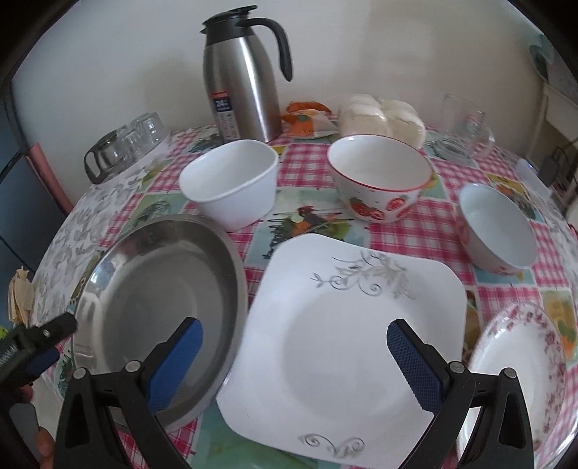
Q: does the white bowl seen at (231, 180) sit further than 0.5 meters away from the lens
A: No
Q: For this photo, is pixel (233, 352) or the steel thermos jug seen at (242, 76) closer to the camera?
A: Pixel (233, 352)
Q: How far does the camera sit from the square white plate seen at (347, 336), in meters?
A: Approximately 0.160 meters
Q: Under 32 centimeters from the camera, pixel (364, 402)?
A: Yes
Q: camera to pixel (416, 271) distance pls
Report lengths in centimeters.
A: Approximately 16.4 centimeters
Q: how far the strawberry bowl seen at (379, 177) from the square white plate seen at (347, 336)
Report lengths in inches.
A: Approximately 7.7 inches
